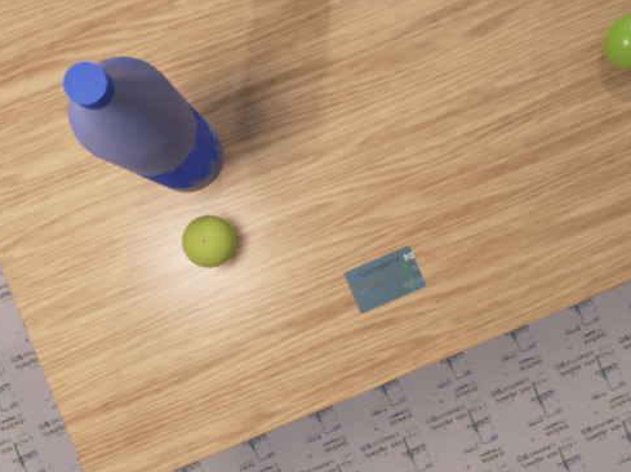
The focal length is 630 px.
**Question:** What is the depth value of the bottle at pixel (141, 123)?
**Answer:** 49.5 cm

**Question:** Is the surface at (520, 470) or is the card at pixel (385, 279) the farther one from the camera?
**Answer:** The surface at (520, 470)

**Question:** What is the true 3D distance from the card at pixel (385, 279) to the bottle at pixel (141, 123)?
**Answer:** 36.0 cm

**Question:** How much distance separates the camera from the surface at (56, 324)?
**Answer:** 75.3 cm

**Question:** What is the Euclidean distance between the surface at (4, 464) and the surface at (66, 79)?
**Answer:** 140.0 cm

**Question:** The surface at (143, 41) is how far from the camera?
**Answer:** 76.3 cm

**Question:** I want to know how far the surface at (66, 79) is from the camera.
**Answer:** 44.6 cm

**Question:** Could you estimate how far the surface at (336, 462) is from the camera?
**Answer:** 152.4 cm

